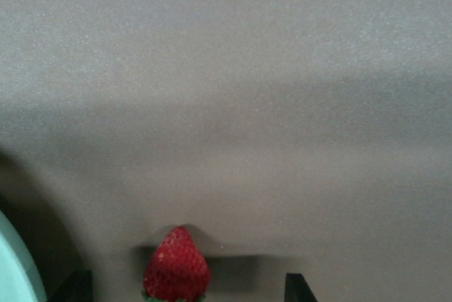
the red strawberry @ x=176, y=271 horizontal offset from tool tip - 0.4 cm to the left
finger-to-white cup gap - can't see any white cup
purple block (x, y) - can't see any purple block
